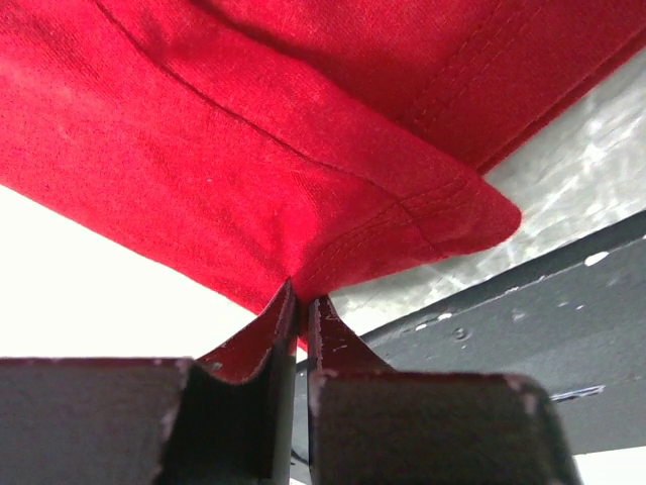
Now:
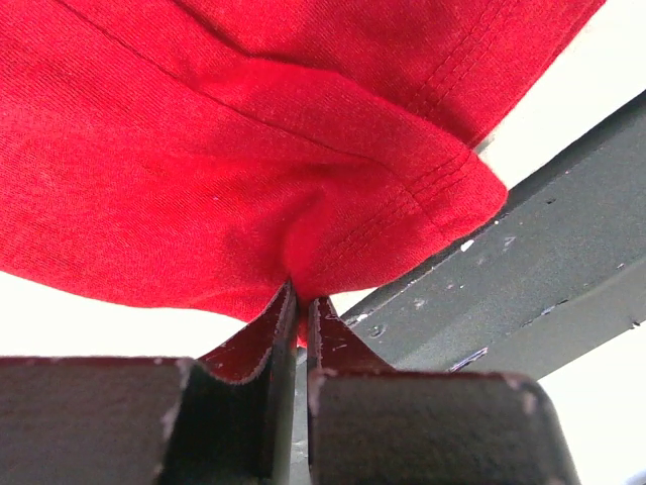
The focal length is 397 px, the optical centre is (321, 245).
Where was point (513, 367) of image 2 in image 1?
[640, 418]
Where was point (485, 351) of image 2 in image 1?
[599, 389]
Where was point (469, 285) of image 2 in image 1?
[591, 308]
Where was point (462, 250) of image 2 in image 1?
[587, 263]
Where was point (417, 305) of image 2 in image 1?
[515, 317]
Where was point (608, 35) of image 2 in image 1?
out of view
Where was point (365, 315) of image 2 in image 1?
[449, 315]
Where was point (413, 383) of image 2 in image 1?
on the gripper
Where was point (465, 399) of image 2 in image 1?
on the gripper
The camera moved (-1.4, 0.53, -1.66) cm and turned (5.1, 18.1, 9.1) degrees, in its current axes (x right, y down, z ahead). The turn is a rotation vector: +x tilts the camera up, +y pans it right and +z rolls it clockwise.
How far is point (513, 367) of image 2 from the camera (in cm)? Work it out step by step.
In image 1: (640, 418)
Lens distortion: small
Without the rotation = (640, 418) rotated by (-5.1, -18.1, -9.1) degrees = (499, 389)
Disparity in y = 389 - 367 = 22 px
Pixels from centre = 389 - 245 = 144 px
Depth = (focal length * move down - pixels from centre * move ahead) / disparity = (397 * 0.53 - 144 * (-1.66)) / 22 = (210.41 - (-239.04)) / 22 = 449.45 / 22 = 20.4 cm
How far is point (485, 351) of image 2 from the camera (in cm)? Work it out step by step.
In image 1: (599, 389)
Lens distortion: small
Without the rotation = (599, 389) rotated by (-5.1, -18.1, -9.1) degrees = (465, 373)
Disparity in y = 373 - 351 = 22 px
Pixels from centre = 373 - 245 = 128 px
Depth = (focal length * move down - pixels from centre * move ahead) / disparity = (397 * 0.53 - 128 * (-1.66)) / 22 = (210.41 - (-212.48)) / 22 = 422.89 / 22 = 19.2 cm
